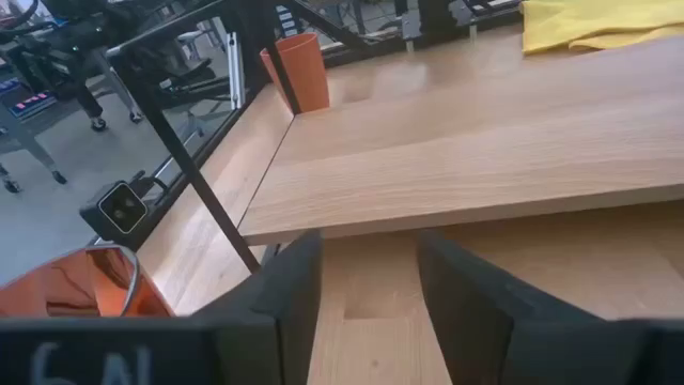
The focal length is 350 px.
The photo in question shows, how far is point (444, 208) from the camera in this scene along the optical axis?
0.211 meters

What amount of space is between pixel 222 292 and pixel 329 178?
122 millimetres

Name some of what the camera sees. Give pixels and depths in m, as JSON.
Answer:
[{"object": "red-brown tumbler", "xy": [91, 282], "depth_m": 0.160}]

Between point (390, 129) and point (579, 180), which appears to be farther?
point (390, 129)

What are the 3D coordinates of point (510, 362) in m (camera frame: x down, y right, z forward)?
(0.029, 0.029, 0.058)

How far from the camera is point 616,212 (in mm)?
226

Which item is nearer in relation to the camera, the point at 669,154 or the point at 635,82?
the point at 669,154

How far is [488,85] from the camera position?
12.84 inches

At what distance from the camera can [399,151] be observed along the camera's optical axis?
0.276 m

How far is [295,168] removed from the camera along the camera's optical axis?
0.979 feet

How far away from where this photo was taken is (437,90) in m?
0.349

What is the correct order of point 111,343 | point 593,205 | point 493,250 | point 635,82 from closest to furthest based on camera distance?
point 111,343
point 593,205
point 493,250
point 635,82

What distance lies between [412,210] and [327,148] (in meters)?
0.122

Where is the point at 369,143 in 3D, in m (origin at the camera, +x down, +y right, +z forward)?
(-0.043, 0.024, 0.298)

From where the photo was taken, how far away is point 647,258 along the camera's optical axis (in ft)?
0.642

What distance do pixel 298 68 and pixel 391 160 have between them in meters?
0.242

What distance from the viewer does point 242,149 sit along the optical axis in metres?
0.476

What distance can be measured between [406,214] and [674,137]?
0.543 ft
